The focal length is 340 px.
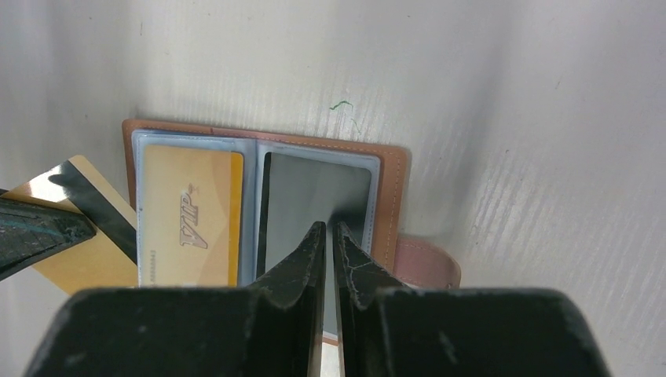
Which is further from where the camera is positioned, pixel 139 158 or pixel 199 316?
pixel 139 158

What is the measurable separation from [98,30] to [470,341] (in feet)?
0.806

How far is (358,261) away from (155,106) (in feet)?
0.522

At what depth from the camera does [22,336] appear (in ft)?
0.932

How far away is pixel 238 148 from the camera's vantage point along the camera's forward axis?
16.8 centimetres

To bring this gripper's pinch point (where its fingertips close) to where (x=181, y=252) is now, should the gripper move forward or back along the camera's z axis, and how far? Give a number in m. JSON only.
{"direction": "forward", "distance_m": 0.028}

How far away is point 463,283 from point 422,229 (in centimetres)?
3.0

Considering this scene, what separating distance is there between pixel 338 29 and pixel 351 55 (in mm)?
13

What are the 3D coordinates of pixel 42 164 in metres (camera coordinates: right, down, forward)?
(-0.201, -0.018, 0.234)

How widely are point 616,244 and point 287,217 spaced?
5.41 inches

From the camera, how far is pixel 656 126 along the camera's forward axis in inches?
4.70

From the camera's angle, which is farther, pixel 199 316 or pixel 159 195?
pixel 159 195

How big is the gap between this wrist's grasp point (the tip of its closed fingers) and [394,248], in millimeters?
33

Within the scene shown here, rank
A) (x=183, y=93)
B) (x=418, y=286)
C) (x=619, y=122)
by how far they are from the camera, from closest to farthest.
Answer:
1. (x=619, y=122)
2. (x=418, y=286)
3. (x=183, y=93)

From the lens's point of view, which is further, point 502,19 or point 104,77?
point 104,77

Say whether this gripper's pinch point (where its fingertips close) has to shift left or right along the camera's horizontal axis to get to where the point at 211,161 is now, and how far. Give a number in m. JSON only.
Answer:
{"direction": "left", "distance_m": 0.058}

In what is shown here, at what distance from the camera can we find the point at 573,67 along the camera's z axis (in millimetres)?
124

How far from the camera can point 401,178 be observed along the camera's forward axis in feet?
0.493

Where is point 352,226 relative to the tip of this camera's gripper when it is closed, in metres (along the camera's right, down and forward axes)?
(0.011, 0.000, 0.008)

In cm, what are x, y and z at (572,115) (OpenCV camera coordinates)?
(9.1, -2.8, 12.7)

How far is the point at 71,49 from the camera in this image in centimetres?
20.5

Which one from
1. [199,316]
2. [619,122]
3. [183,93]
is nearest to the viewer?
[199,316]

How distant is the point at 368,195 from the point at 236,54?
0.096 m

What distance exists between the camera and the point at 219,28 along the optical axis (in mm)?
169

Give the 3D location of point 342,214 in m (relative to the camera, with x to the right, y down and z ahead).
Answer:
(0.005, 0.011, 0.158)

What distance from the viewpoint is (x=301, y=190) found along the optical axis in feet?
0.534

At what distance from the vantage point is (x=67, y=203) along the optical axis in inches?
6.53
